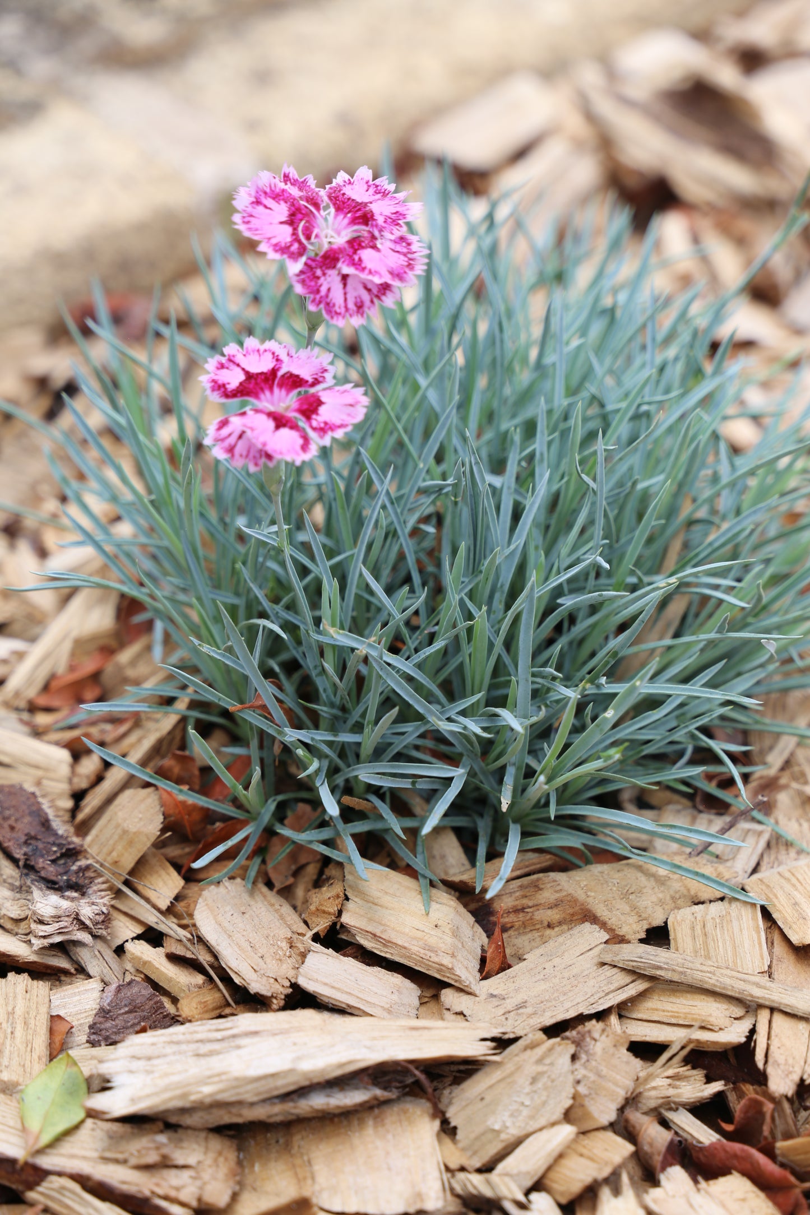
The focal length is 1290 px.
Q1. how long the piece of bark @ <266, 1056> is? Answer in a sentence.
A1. Physically, the piece of bark @ <266, 1056> is about 10.1 cm in length.

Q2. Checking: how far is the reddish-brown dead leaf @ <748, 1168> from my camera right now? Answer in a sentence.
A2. The reddish-brown dead leaf @ <748, 1168> sits 28.6 cm from the camera.

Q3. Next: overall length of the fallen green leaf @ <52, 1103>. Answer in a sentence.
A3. Based on the photo, the length of the fallen green leaf @ <52, 1103> is estimated at 2.5 cm.

